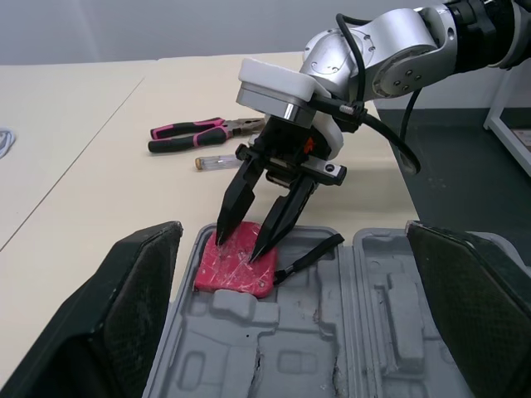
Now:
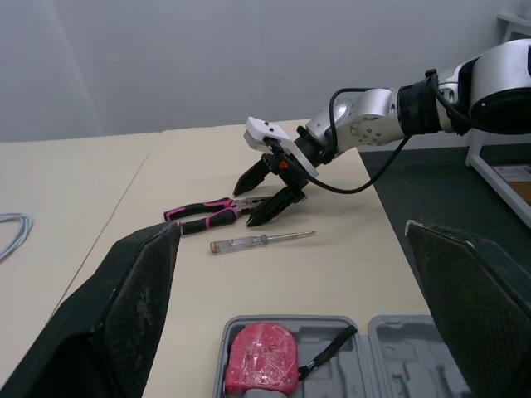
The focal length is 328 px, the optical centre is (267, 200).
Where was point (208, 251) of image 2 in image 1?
[193, 168]
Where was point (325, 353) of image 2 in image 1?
[305, 259]
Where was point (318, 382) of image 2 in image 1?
[293, 287]
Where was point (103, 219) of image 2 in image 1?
[88, 136]
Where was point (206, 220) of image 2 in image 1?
[193, 137]
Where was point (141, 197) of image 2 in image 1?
[130, 118]
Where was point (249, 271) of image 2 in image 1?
hidden
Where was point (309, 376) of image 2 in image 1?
[285, 281]
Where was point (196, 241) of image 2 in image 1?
[182, 158]
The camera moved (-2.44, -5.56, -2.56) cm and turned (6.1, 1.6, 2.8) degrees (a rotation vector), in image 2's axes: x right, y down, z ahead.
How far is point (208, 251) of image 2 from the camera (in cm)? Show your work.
In image 1: (193, 168)
Lens distortion: small
Without the rotation = (193, 168) rotated by (-6.1, -1.6, -2.8) degrees = (183, 207)
Disparity in y = 207 - 251 = -44 px
Pixels from centre = 207 - 200 = 7 px
Depth = (focal length × move down - pixels from centre × move ahead) / disparity = (328 × (-5.56) - 7 × (-2.56)) / (-44) = (-1823.68 - (-17.92)) / (-44) = -1805.76 / (-44) = 41.0 cm
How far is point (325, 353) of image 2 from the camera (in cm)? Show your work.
In image 1: (305, 259)
Lens distortion: small
Without the rotation = (305, 259) rotated by (-6.1, -1.6, -2.8) degrees = (300, 294)
Disparity in y = 294 - 353 = -59 px
Pixels from centre = 294 - 200 = 94 px
Depth = (focal length × move down - pixels from centre × move ahead) / disparity = (328 × (-5.56) - 94 × (-2.56)) / (-59) = (-1823.68 - (-240.64)) / (-59) = -1583.04 / (-59) = 26.8 cm
